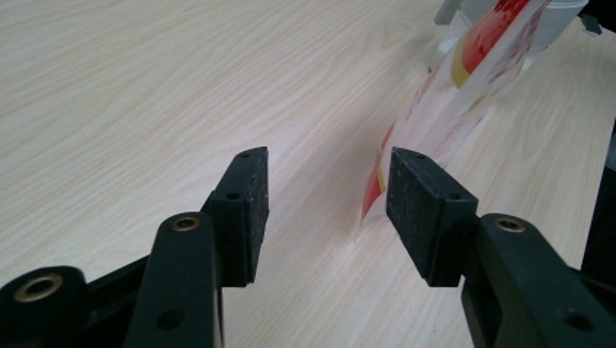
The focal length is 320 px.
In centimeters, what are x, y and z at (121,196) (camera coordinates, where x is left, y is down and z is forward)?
(12.5, 1.6, 21.1)

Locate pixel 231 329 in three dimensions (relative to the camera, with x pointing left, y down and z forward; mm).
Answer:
(42, 89, 177)

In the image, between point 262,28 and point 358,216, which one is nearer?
point 358,216

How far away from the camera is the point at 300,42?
13.10 inches

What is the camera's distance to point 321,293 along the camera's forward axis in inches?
7.66

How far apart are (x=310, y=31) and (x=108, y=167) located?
0.804ft

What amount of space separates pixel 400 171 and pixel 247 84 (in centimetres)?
21.7

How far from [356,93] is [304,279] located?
0.183 meters

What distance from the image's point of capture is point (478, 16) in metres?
0.260

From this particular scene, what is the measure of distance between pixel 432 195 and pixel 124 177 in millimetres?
211

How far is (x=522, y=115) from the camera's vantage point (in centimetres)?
31.7

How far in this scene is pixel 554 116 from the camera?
1.059 feet

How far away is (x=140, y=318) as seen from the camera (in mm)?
50

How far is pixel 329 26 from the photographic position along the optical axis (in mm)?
357

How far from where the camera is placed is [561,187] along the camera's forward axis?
271 millimetres

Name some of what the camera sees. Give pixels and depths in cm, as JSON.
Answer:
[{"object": "pouch", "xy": [452, 109], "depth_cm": 15.3}]

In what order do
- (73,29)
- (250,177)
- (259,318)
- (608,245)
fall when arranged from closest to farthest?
(250,177)
(259,318)
(73,29)
(608,245)

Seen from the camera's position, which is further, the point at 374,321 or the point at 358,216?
the point at 358,216
